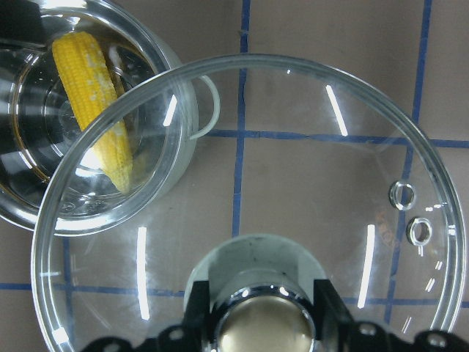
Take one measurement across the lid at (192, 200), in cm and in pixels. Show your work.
Real size ≈ 23.2 cm
Endpoints: (42, 206), (454, 192)
Size in the image = √((454 - 42)² + (206 - 192)²) = 412 px
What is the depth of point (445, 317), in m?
0.199
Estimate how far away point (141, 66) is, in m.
0.402
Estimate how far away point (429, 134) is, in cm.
46.3
